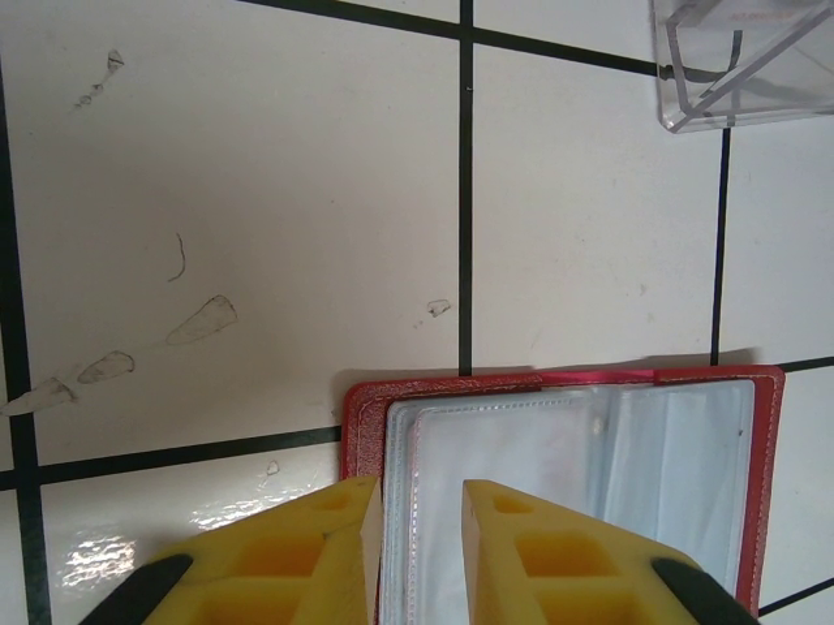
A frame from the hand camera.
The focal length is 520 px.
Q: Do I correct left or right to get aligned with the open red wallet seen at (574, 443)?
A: Right, as far as I can tell.
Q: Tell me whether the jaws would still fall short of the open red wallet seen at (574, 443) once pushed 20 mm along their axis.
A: yes
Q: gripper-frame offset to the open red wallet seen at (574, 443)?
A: You'd move 45 mm right, 29 mm down and 51 mm forward.
